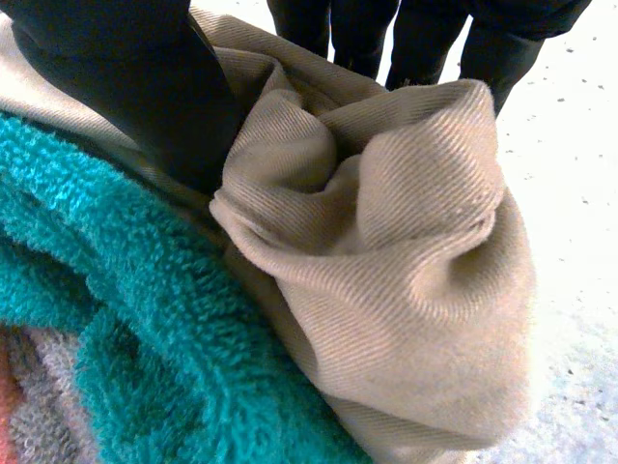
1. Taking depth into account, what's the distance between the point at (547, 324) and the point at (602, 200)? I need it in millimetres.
about 183 millimeters
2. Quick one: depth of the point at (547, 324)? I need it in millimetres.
about 506 millimeters
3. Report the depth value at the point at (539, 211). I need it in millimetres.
about 521 millimeters
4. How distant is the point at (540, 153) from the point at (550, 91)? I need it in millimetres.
about 91 millimeters
